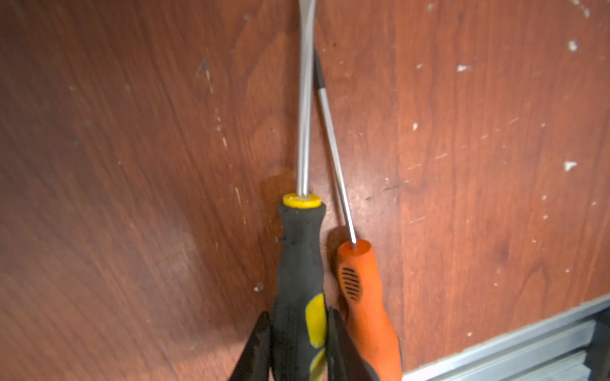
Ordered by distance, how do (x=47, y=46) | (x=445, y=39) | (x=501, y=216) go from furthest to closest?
1. (x=501, y=216)
2. (x=445, y=39)
3. (x=47, y=46)

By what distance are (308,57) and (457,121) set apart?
0.072m

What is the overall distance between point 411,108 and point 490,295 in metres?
0.125

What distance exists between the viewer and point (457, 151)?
99 millimetres

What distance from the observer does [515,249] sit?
4.93 inches

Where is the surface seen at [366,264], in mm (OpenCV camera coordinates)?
(27, 26, 87)

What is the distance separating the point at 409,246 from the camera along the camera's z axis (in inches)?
4.28

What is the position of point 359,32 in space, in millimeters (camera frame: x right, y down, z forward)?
(21, -55, 77)

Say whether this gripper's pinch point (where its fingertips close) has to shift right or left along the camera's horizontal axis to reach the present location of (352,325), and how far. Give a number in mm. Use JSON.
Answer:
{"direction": "right", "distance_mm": 25}

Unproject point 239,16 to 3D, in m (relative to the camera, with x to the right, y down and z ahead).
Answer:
(-0.019, -0.054, 0.069)

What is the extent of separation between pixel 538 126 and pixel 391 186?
80 mm

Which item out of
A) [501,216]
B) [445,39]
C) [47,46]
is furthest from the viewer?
[501,216]

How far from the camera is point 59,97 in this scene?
0.066 m

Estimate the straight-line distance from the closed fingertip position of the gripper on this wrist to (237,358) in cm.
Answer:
4.2

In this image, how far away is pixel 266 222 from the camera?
90mm

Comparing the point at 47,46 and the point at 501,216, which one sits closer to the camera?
the point at 47,46

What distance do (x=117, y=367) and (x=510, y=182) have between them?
0.680 ft

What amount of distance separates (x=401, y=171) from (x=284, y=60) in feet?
0.211

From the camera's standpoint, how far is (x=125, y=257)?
0.083 m

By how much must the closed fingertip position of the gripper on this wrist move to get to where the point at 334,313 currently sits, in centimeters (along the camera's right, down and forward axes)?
(1.5, -0.6, -0.6)

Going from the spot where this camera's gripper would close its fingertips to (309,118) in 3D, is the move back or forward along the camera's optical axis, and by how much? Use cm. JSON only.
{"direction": "back", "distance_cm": 1.7}

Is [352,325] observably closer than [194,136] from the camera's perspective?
No

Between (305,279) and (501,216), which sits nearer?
(305,279)

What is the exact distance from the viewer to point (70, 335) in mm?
88

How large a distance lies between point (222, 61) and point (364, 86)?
52 millimetres

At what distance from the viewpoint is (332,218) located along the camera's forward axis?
0.095 meters

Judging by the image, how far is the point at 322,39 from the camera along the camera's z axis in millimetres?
75
